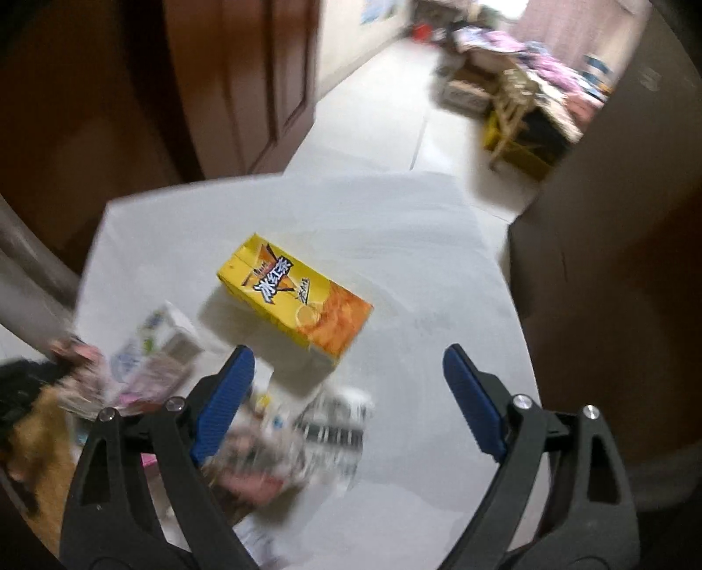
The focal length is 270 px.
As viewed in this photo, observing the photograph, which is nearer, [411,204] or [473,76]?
[411,204]

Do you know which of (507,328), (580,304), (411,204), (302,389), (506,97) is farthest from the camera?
(506,97)

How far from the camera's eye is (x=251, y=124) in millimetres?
582

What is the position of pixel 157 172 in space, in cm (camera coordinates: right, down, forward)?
(-34.9, -18.9, 37.2)

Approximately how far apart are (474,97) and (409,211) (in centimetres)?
162.0

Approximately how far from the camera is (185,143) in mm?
377

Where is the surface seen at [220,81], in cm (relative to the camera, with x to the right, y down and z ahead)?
(-25.2, -38.1, 37.7)

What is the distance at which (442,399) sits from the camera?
8.78 inches

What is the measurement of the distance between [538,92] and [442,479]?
1294 millimetres

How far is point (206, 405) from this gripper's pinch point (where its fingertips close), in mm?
76

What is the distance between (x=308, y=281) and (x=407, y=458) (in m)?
0.182

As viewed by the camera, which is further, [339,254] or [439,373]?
[339,254]

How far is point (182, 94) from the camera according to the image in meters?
0.296

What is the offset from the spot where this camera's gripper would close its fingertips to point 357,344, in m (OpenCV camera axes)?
(0.006, 0.026, 0.112)

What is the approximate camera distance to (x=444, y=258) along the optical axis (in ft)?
0.971

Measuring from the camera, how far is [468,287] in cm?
28.2

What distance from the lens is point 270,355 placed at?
8.95 inches

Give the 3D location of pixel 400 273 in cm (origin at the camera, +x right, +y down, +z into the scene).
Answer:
(5.4, -0.3, 28.0)

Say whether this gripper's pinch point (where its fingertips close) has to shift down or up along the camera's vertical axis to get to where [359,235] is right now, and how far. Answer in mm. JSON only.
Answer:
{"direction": "up", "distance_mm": 83}

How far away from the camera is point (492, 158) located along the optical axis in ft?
3.647

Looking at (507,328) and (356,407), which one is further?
(507,328)

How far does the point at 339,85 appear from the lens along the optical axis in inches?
54.93

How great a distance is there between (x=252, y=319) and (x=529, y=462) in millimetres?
239

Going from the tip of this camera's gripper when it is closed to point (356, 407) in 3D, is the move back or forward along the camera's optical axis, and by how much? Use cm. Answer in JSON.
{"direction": "forward", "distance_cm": 4.0}

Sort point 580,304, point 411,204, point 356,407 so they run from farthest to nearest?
1. point 580,304
2. point 411,204
3. point 356,407

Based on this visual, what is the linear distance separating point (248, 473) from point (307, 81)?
3.698 feet

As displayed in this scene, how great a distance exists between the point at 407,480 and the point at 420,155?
1205 mm
